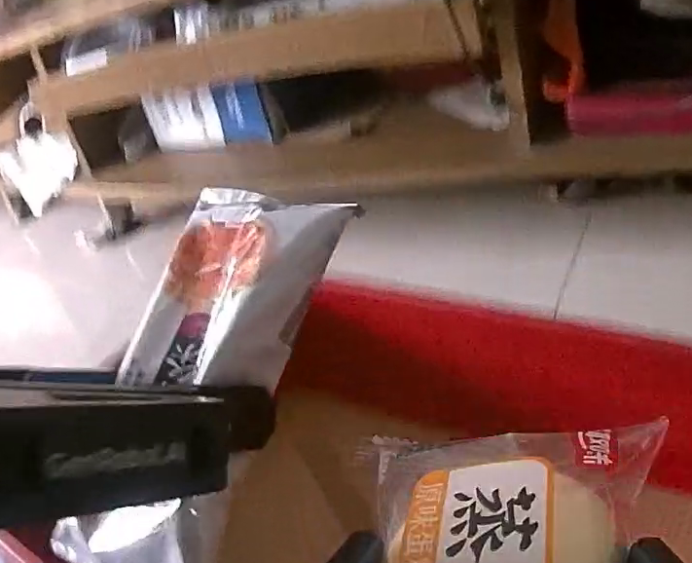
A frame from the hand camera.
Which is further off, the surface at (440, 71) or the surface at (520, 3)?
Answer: surface at (440, 71)
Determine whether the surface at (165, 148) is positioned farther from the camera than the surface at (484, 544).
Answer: Yes
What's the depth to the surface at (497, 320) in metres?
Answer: 0.280
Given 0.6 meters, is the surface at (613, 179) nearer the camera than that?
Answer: No
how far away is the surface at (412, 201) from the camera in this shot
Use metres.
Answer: 0.976
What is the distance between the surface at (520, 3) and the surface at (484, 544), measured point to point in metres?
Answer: 0.645
